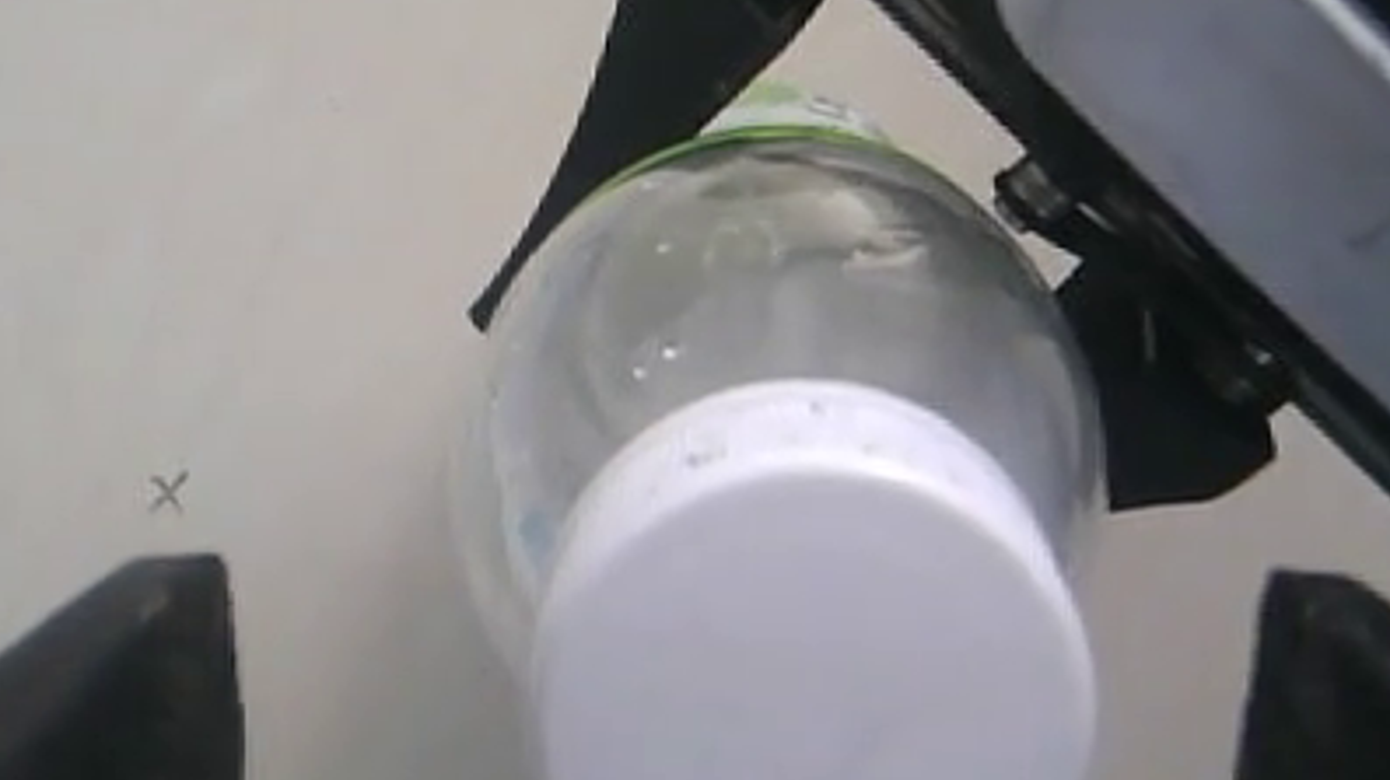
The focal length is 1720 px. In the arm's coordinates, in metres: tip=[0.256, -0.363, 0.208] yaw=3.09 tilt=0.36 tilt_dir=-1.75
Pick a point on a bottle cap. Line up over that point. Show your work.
Bottle cap: at (817, 680)
Spot straight below the gripper: (766, 693)
Gap right in the image ≈ 0.003 m
Gap up in the image ≈ 0.005 m
Image right, in the arm's axes = (cos(yaw), sin(yaw)) = (cos(3.09), sin(3.09)) = (-0.999, 0.052)
Image up, in the arm's axes = (-sin(yaw), cos(yaw)) = (-0.052, -0.999)
Move = gap right * image right + gap up * image up = 0.003 * (-0.999, 0.052) + 0.005 * (-0.052, -0.999) = (-0.003, -0.005) m
Goal = tip + move = (0.256, -0.363) + (-0.003, -0.005) = (0.253, -0.368) m
Length of the move = sqrt((-0.003)^2 + (-0.005)^2) = 0.006 m
Lined up already (within 0.02 m)? 0.006 < 0.02, so yes
